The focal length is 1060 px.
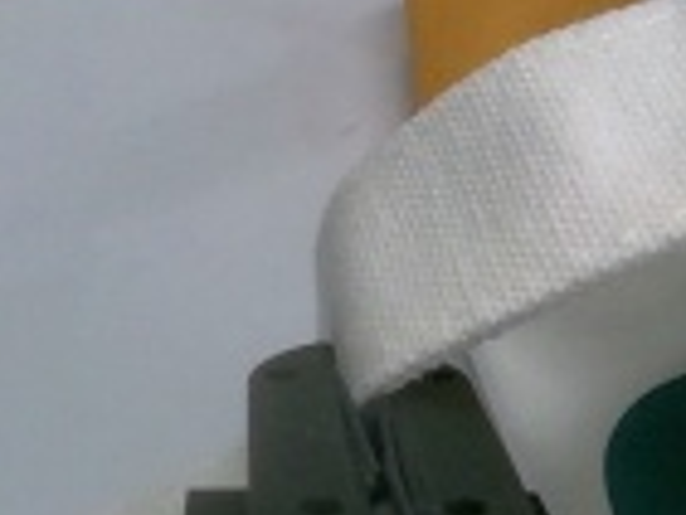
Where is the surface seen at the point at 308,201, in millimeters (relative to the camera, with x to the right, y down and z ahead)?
(-8, -12, 231)

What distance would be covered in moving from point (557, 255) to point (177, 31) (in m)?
0.17

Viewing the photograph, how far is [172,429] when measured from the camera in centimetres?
19.3

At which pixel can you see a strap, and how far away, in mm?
(683,153), 93 mm

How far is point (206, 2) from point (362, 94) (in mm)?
44

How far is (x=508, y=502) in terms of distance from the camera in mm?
81

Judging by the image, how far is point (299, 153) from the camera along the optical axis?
0.779 feet

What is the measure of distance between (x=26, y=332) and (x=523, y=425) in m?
0.10

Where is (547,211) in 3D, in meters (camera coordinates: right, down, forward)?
(0.018, -0.004, 0.095)

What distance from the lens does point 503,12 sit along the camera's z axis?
0.22 m

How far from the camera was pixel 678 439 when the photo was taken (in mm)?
194

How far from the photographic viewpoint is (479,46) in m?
0.22

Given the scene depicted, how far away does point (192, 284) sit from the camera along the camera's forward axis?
0.696 ft

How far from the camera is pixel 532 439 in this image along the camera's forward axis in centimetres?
19.5

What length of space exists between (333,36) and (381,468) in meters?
0.18
